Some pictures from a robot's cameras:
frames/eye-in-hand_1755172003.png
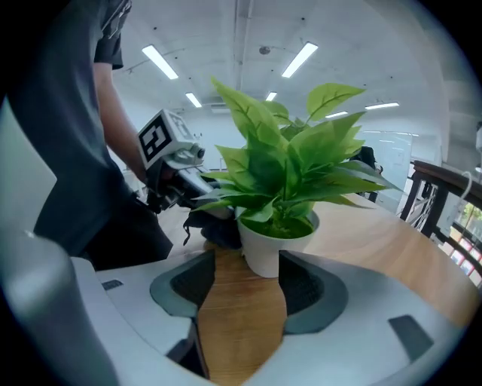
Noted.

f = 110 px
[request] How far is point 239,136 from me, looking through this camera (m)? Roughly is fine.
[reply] 4.7
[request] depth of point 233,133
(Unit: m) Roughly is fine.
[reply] 4.7
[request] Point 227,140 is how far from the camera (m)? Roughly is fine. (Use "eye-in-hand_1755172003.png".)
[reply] 4.7
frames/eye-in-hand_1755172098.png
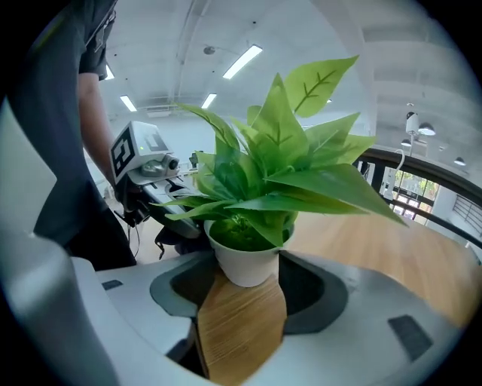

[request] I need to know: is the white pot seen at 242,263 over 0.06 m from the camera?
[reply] yes
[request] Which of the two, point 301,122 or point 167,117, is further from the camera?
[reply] point 301,122
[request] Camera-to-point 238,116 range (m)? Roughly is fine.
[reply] 4.8
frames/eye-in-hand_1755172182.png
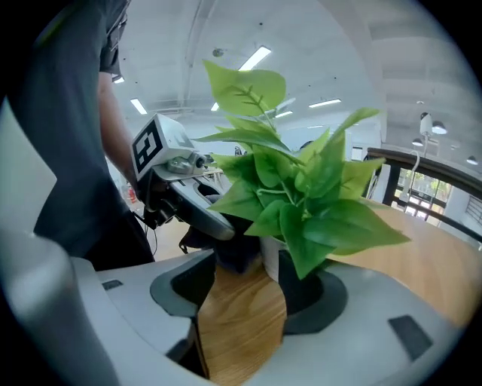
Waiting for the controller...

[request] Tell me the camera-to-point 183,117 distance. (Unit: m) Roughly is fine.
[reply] 3.9
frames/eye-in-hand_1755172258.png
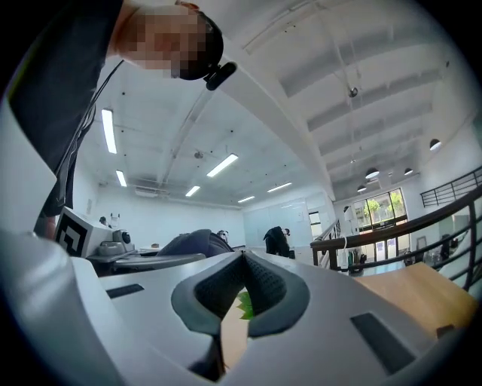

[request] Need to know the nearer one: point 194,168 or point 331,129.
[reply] point 331,129
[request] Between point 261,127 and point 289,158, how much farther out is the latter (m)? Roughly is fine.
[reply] 1.4
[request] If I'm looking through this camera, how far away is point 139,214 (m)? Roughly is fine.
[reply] 3.6
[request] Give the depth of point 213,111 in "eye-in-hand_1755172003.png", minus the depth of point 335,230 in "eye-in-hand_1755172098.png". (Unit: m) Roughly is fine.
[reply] 3.9
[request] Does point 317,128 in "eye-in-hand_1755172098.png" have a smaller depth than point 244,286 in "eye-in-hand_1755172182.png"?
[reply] yes
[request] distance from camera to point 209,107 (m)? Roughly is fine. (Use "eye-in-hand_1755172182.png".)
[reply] 3.9
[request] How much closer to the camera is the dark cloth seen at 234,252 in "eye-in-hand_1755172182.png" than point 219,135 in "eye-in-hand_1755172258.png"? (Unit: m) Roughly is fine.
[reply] 2.6
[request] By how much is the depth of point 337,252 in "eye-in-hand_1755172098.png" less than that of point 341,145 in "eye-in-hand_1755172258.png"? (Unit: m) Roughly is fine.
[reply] 2.8
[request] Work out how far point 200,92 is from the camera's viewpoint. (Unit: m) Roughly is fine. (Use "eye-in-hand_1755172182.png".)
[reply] 3.1
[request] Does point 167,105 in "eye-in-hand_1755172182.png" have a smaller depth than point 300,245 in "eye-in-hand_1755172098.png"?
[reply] no
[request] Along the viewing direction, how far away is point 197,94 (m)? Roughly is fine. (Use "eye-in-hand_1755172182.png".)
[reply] 3.2
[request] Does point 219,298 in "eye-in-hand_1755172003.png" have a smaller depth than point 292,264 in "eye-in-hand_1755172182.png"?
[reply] no
